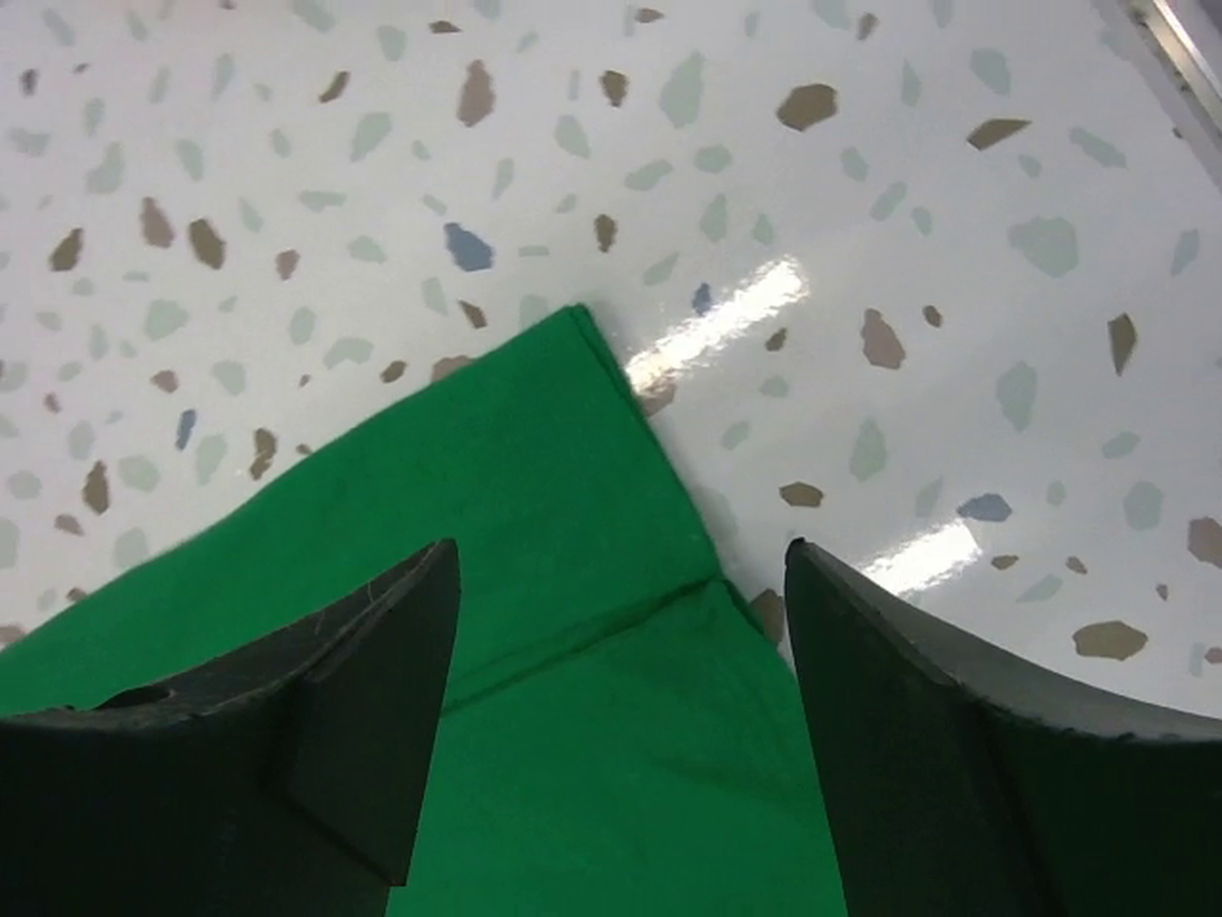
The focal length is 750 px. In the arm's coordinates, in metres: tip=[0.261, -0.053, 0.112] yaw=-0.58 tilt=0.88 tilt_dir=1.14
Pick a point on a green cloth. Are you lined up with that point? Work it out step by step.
Green cloth: pixel (625, 768)
Spot straight below the gripper: (676, 521)
Gap right in the image ≈ -0.017 m
Gap up in the image ≈ -0.084 m
Image right, in the arm's axes = (cos(yaw), sin(yaw)) = (cos(-0.58), sin(-0.58)) = (0.836, -0.548)
Image up, in the arm's axes = (-sin(yaw), cos(yaw)) = (0.548, 0.836)
Move = gap right * image right + gap up * image up = -0.017 * (0.836, -0.548) + (-0.084) * (0.548, 0.836) = (-0.060, -0.061) m
Target = tip + move = (0.261, -0.053) + (-0.060, -0.061) = (0.201, -0.114) m
Distance to move = sqrt((-0.060)^2 + (-0.061)^2) = 0.086 m
Lined up (within 0.02 m)? 0.086 >= 0.02, so no
